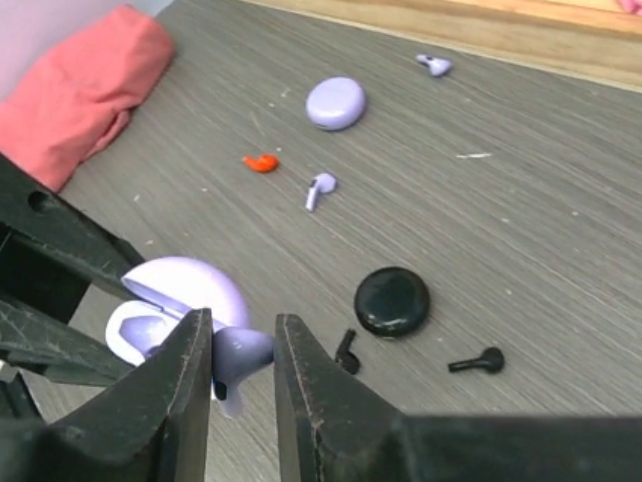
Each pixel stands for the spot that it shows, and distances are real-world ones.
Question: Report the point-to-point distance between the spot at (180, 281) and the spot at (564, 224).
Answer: 30.1 centimetres

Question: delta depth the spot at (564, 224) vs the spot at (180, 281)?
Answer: 22.3 centimetres

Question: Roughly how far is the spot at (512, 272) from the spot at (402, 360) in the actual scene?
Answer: 9.1 centimetres

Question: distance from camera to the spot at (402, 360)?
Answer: 38.3 centimetres

